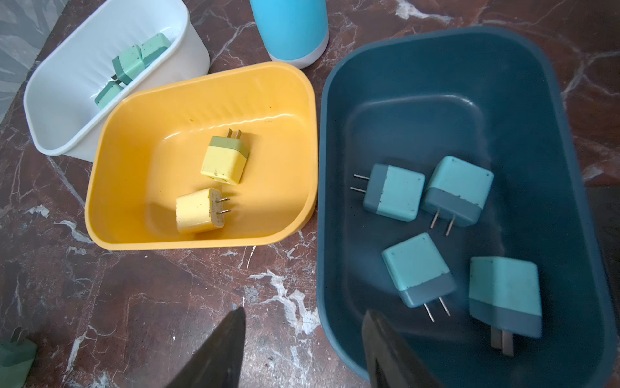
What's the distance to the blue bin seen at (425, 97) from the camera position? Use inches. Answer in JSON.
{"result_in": 9.0}
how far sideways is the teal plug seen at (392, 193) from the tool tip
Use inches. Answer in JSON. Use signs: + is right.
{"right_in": 3.1}
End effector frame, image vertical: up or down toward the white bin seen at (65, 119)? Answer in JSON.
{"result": "up"}
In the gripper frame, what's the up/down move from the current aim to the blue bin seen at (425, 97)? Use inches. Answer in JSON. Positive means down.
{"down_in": -2.8}
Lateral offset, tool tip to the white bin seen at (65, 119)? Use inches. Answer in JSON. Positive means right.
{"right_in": -14.0}
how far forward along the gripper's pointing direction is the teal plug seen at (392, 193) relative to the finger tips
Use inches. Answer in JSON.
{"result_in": 4.4}
